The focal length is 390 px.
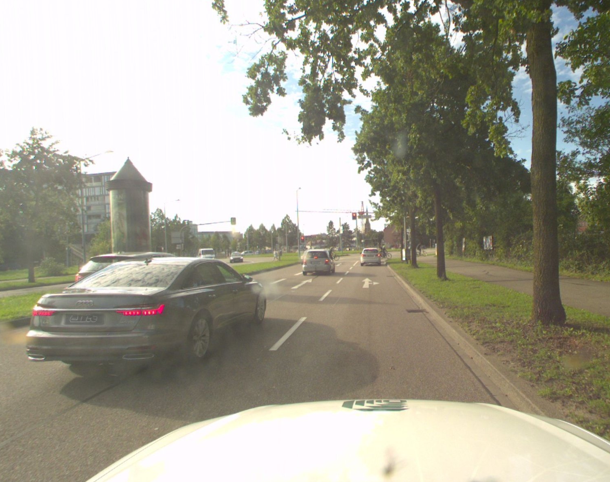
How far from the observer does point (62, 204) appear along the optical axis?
3250 cm

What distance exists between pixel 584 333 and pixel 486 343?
1615 mm

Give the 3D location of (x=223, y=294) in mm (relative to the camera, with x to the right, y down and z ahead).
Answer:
(-1269, 873, 6751)

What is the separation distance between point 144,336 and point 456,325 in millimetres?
5015

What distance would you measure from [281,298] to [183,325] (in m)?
7.83

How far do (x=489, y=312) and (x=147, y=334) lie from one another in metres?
6.25

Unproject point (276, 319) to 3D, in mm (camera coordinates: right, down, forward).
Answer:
(-570, 1766, 9141)

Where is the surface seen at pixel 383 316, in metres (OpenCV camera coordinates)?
(1.81, 1.70, 8.72)

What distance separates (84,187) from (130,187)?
16488mm

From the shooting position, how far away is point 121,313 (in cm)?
463

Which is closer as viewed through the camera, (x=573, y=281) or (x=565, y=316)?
(x=565, y=316)

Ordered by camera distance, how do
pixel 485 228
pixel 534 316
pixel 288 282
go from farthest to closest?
pixel 485 228 > pixel 288 282 > pixel 534 316

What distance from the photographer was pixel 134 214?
57.6ft

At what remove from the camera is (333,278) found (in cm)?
2117

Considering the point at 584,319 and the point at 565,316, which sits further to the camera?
the point at 565,316

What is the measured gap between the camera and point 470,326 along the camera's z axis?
21.0 ft

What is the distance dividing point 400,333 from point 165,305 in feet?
13.3

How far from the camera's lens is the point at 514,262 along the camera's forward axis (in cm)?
2027

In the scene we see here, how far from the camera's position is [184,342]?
17.7 feet

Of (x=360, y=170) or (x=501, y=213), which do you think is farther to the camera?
(x=360, y=170)

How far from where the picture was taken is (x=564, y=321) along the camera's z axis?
5789 millimetres

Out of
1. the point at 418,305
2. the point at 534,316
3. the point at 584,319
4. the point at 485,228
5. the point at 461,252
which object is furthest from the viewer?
the point at 461,252

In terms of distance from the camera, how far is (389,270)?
27108 millimetres
